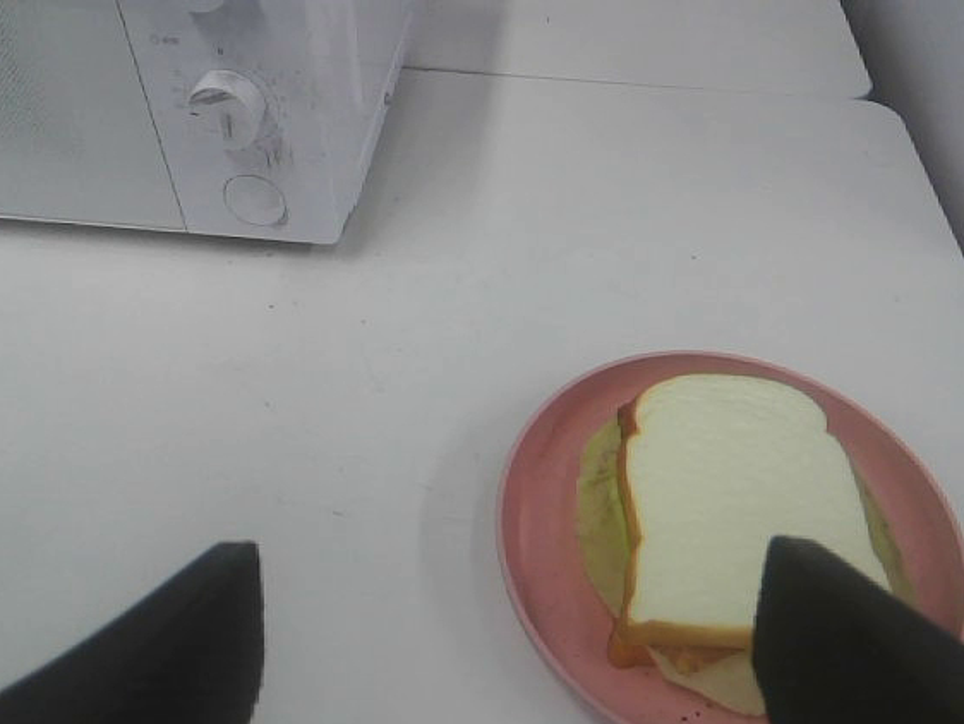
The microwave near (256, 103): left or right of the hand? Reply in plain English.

In this image, the microwave near (256, 103) sits on the gripper's left.

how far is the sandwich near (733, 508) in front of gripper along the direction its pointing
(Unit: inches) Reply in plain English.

The gripper's remaining advance to be level with the sandwich near (733, 508) is 8.3 in.

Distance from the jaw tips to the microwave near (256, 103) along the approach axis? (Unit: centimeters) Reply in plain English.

Moving straight along its axis, the tool tip reaches the level of the microwave near (256, 103) after 36.8 cm.

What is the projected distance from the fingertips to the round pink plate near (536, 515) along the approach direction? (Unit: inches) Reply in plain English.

The axial distance from the jaws to the round pink plate near (536, 515) is 9.9 in.

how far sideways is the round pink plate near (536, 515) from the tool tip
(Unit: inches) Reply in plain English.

Seen from the wrist camera, the round pink plate near (536, 515) is offset from the fingertips by 0.7 in right.

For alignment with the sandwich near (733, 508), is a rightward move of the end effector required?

Yep.

